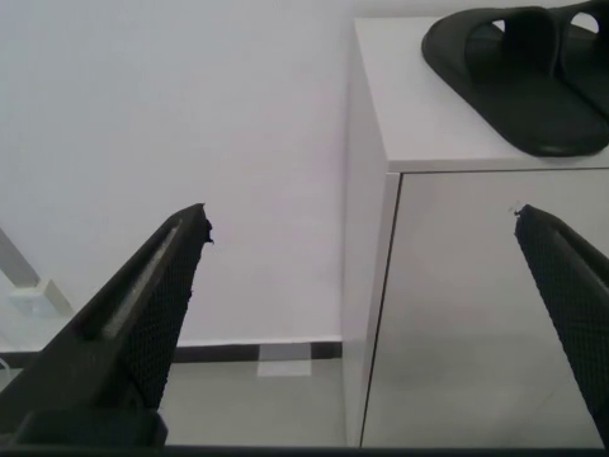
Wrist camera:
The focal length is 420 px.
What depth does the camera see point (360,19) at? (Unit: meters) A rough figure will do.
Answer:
Approx. 0.37 m.
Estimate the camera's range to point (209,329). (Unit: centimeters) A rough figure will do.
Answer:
Approx. 75 cm.
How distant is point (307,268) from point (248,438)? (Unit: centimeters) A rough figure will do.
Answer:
Approx. 34 cm.
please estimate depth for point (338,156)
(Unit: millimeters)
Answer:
Approx. 490 mm.
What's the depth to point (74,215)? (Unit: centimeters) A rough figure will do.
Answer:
Approx. 56 cm.
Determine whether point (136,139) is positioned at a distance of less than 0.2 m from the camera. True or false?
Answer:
False.
